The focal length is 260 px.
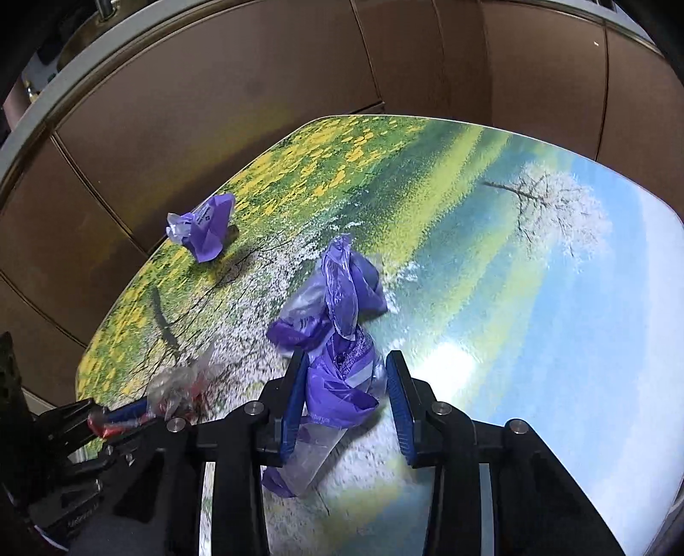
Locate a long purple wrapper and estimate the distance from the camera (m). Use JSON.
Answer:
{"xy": [342, 368], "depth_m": 0.104}

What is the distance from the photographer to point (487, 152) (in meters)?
0.211

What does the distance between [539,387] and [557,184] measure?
0.597 feet

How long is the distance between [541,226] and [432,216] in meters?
0.085

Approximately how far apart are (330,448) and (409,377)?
49mm

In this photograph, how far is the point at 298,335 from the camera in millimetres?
132

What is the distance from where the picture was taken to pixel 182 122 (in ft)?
0.927

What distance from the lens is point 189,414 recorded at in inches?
5.53

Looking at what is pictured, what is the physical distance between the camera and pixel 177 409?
0.138 m

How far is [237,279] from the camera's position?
0.201 meters

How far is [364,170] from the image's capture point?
24.1cm

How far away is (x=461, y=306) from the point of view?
136 mm

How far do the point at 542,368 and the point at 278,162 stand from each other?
1.172 ft

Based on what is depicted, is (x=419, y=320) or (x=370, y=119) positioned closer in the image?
(x=419, y=320)

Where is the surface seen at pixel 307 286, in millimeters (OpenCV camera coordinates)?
(-21, -3, 138)

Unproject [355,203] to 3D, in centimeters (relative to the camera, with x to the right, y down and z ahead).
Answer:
(0.6, -7.4, 21.3)

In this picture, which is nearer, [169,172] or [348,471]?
[348,471]

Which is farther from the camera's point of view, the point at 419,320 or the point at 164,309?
the point at 164,309
